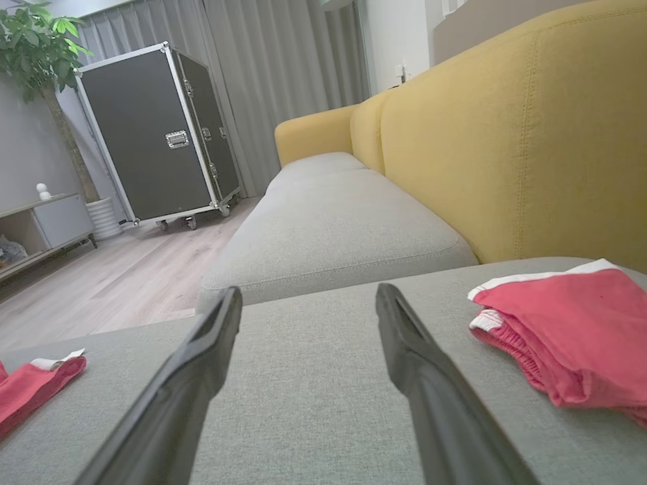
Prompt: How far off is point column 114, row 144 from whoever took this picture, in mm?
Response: Depth: 2422 mm.

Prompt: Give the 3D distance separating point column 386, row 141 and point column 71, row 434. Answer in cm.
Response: About 142.3 cm apart.

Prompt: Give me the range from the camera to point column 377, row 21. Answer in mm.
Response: Somewhere near 2517 mm.

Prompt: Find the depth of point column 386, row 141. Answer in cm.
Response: It's about 145.8 cm away.

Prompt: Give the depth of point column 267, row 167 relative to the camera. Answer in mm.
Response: The depth is 3583 mm.

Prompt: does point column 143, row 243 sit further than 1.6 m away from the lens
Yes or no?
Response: Yes.

